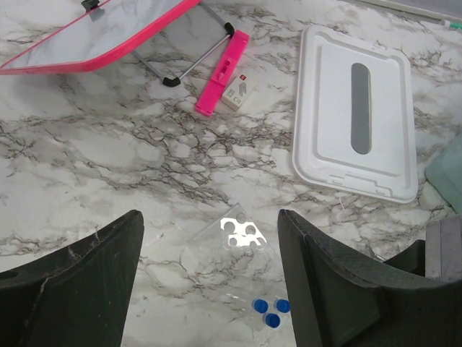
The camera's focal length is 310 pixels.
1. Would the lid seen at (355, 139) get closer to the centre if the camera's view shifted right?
Yes.
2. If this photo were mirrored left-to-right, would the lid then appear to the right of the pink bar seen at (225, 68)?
No.
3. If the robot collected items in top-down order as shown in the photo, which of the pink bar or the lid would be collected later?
The lid.
